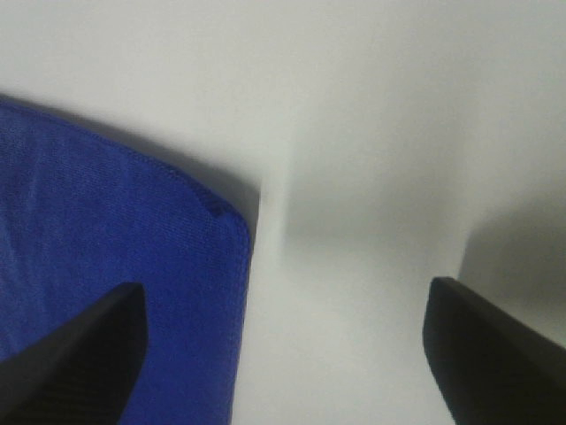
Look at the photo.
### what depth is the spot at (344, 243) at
16 centimeters.

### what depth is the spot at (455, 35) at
13 centimeters.

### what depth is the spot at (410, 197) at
15 centimeters.

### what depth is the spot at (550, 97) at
12 centimeters.

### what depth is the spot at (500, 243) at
14 centimeters.

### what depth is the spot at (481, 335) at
9 centimeters.

